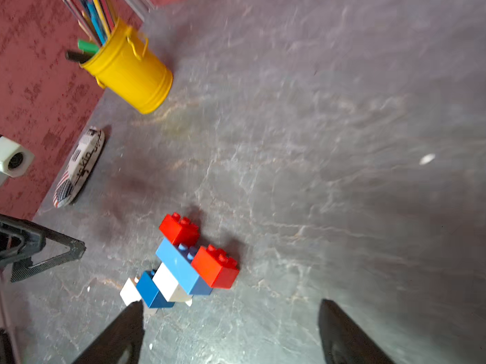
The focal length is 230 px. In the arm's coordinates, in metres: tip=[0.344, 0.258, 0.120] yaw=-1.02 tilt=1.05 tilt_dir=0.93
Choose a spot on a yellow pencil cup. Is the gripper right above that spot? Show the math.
Yellow pencil cup: at (131, 76)
Going straight down, the gripper lands at: (308, 315)
Offset right in the image ≈ -0.210 m
Offset up in the image ≈ 0.312 m
Image right, in the arm's axes = (cos(yaw), sin(yaw)) = (cos(-1.02), sin(-1.02)) = (0.523, -0.852)
Image up, in the arm's axes = (-sin(yaw), cos(yaw)) = (0.852, 0.523)
Move = offset right × image right + offset up × image up = -0.210 × (0.523, -0.852) + 0.312 × (0.852, 0.523) = (0.156, 0.342) m
Target = tip + move = (0.344, 0.258) + (0.156, 0.342) = (0.500, 0.600) m
Distance to move = √(0.156² + 0.342²) = 0.376 m
Lined up (within 0.02 m)? 0.376 ≥ 0.02, so no
